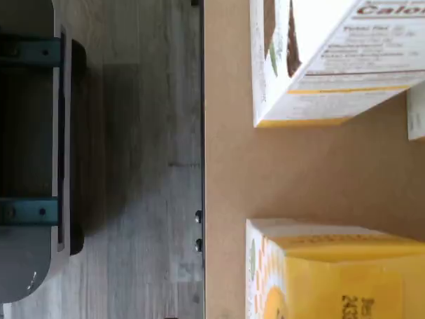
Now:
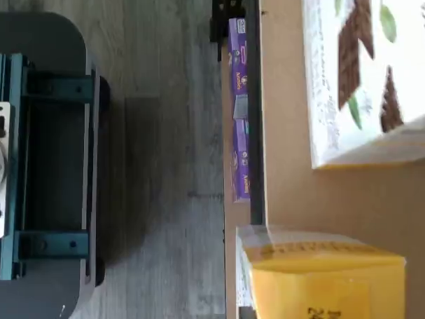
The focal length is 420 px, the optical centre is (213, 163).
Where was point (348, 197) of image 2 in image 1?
[291, 157]
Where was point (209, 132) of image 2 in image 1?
[191, 100]
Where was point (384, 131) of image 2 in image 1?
[290, 75]
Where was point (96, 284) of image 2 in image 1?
[73, 252]
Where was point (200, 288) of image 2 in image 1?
[181, 257]
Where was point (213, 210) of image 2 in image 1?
[194, 180]
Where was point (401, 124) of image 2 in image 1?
[300, 64]
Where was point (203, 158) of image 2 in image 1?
[184, 127]
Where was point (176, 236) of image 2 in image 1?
[156, 206]
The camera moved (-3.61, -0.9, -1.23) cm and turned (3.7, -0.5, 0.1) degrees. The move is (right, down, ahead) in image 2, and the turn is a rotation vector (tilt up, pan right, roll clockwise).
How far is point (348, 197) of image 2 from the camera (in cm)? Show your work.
Match in image 1: (291, 157)
Lens distortion: small
Without the rotation = (291, 157) rotated by (-3.7, 0.5, -0.1) degrees = (295, 184)
Disparity in x = 295 - 348 = -53 px
Pixels from centre = 295 - 213 = 82 px
Depth = (focal length * move right - pixels from centre * move ahead) / disparity = (420 * (-3.61) - 82 * (-1.23)) / (-53) = (-1516.2 - (-100.86)) / (-53) = -1415.34 / (-53) = 26.7 cm
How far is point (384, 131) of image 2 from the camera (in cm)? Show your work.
Match in image 1: (290, 75)
Lens distortion: small
Without the rotation = (290, 75) rotated by (-3.7, 0.5, -0.1) degrees = (293, 103)
Disparity in x = 293 - 384 = -91 px
Pixels from centre = 293 - 213 = 80 px
Depth = (focal length * move right - pixels from centre * move ahead) / disparity = (420 * (-3.61) - 80 * (-1.23)) / (-91) = (-1516.2 - (-98.4)) / (-91) = -1417.8 / (-91) = 15.6 cm
